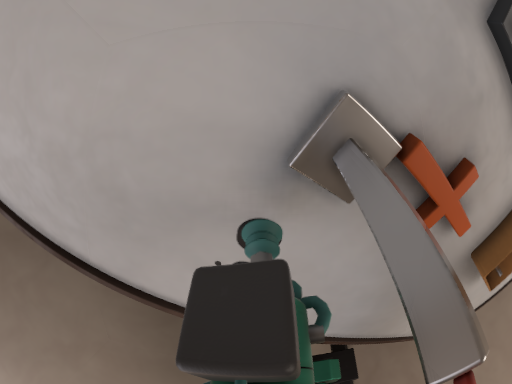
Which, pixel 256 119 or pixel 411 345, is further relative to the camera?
pixel 411 345

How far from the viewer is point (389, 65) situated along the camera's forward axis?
0.096 metres

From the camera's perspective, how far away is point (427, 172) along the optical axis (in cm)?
11.9

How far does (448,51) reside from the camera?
8.1 centimetres

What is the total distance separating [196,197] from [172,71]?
0.088m

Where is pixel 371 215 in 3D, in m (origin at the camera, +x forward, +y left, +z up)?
(0.078, -0.046, -0.009)

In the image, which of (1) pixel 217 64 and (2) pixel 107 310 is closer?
(1) pixel 217 64

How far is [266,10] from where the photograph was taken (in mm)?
84

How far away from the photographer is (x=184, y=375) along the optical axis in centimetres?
107.1

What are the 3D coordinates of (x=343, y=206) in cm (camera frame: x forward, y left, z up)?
(15.7, -6.7, -1.1)

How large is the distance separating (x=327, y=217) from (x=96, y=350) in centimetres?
162.2

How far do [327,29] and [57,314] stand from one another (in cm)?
177.9

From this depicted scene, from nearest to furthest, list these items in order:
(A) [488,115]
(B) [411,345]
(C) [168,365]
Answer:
(A) [488,115]
(C) [168,365]
(B) [411,345]

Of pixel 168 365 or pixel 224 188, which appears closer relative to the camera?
pixel 224 188

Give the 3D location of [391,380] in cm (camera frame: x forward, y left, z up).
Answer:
(127.3, -134.6, -187.3)

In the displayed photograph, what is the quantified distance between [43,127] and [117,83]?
9.5cm

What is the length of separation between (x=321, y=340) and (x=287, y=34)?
0.143 metres

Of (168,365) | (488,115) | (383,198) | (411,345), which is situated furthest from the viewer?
(411,345)

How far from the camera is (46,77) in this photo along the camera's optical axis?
0.301ft

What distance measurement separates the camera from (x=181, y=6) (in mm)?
81

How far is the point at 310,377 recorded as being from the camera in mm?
55

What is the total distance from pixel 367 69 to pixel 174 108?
11.5 centimetres

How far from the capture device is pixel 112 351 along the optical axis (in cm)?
92.3
